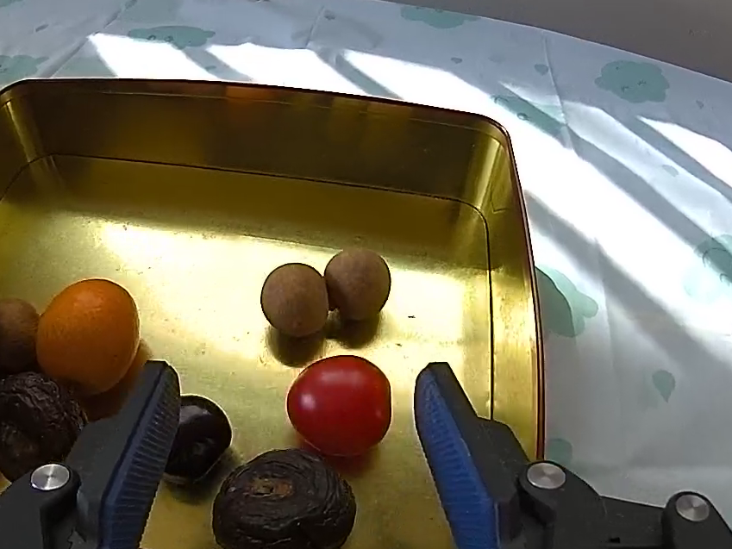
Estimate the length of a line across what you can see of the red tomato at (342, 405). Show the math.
Real size ≈ 3.1 cm
Endpoints: (302, 372), (382, 439)
Size in pixels = √((382 - 302)² + (439 - 372)²) = 104 px
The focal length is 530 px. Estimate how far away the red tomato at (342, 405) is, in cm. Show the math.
Distance = focal length × real size / size in pixels = 530 × 3.1 / 104 = 15.8 cm
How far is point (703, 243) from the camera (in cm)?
21.4
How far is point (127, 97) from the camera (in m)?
0.23
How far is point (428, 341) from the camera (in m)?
0.19
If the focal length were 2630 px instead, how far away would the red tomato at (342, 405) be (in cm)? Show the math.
Distance = focal length × real size / size in pixels = 2630 × 3.1 / 104 = 78.4 cm
